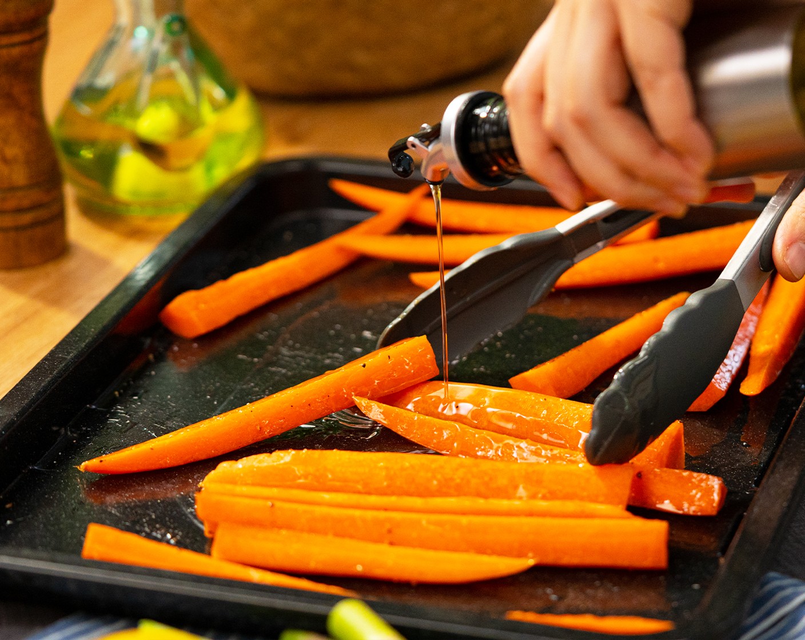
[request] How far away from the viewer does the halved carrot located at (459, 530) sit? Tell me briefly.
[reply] 54.0 centimeters, roughly.
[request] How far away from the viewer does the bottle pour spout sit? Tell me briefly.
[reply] Estimated at 53.6 centimeters.
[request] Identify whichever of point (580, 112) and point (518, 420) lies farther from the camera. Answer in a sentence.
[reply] The farther one is point (518, 420).
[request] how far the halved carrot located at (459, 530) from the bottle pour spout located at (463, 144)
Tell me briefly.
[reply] Around 13.2 centimeters, point to point.
